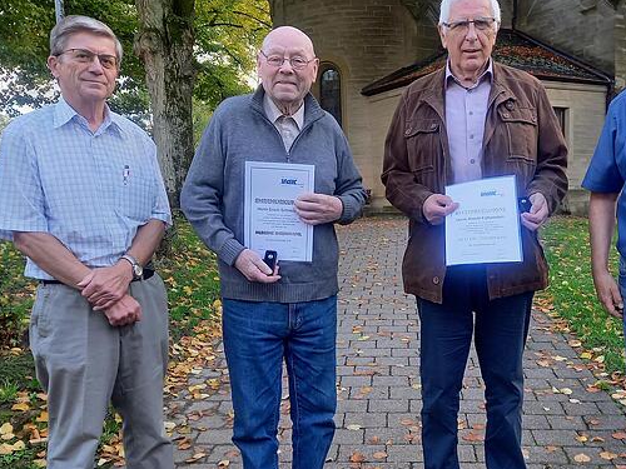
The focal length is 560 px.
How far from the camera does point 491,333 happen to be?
8.77ft

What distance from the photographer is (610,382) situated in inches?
179

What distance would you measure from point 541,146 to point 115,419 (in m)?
3.37

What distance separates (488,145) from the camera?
2574 mm

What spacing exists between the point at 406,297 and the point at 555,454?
14.7ft

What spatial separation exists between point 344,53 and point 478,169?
1811 centimetres

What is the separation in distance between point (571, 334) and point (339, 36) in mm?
15959

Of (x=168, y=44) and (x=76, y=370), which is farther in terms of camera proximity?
(x=168, y=44)

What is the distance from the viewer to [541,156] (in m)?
2.71

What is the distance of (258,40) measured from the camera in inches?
1051

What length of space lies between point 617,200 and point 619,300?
468mm

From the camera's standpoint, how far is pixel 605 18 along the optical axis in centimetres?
1821

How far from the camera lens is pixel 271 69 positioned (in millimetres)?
2502

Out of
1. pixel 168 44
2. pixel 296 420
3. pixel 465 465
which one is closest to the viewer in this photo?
pixel 296 420

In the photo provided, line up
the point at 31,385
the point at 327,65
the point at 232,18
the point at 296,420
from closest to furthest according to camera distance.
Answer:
the point at 296,420 → the point at 31,385 → the point at 327,65 → the point at 232,18

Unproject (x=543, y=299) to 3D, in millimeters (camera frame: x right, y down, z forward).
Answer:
(3282, 928, 7730)

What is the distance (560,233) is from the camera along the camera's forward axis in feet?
44.2

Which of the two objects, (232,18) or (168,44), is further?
(232,18)

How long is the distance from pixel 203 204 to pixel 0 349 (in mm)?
3331

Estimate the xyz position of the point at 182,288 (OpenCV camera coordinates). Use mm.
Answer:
(-1809, 750, 8140)

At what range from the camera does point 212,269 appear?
971cm

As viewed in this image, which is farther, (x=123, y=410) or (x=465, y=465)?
(x=465, y=465)

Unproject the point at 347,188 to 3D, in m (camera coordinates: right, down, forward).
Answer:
(0.17, -0.23, 2.78)
